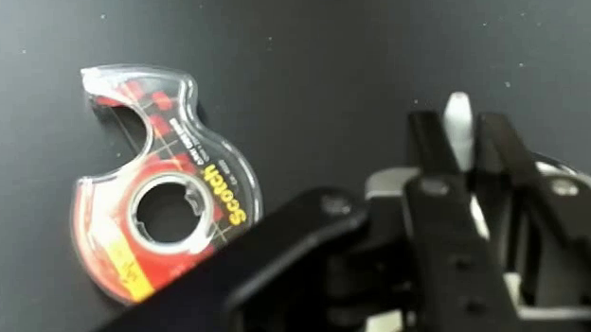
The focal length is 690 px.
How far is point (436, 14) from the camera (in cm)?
32.0
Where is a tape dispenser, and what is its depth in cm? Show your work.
Pixel: (188, 158)
Edge pixels: (72, 211), (203, 126)
Size in the image = sqrt((203 - 72)^2 + (211 - 126)^2) = 156 px
Physical size ≈ 5.4 cm
Depth = focal length * physical size / size in the image = 690 * 5.4 / 156 = 23.9 cm
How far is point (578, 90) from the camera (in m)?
0.323
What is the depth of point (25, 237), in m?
0.245
